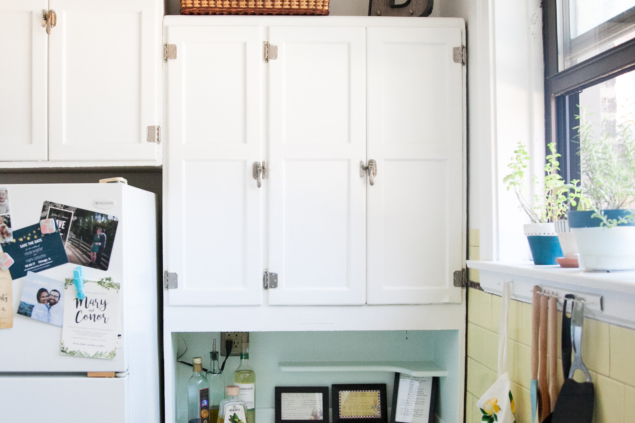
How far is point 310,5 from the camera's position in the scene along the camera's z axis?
203cm

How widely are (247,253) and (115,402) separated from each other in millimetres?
686

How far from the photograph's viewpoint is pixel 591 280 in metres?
1.23

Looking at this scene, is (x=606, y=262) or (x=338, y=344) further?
(x=338, y=344)

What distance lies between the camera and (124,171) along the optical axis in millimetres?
2192

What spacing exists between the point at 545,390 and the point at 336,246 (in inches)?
32.8

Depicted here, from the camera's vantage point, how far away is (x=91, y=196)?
151 centimetres

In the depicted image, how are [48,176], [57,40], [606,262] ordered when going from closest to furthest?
[606,262], [57,40], [48,176]

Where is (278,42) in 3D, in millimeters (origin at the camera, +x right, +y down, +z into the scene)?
(-146, -593, 1996)

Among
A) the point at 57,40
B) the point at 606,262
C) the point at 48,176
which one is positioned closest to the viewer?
the point at 606,262

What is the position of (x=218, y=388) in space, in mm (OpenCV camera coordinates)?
(-415, 738, 2243)

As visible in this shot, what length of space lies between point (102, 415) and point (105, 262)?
16.9 inches

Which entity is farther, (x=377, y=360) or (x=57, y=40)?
(x=377, y=360)

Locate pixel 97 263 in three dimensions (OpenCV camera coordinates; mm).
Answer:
(-614, 144, 1485)

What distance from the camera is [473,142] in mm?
2066

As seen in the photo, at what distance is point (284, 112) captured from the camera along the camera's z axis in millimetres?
1990

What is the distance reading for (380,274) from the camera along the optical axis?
2.03 metres

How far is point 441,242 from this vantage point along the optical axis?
2.07 m

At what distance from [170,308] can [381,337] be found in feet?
2.99

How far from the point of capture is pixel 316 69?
2016 mm

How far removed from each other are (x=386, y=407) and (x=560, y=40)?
1.49m

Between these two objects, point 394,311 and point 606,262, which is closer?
point 606,262

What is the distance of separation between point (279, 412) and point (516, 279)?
3.60ft
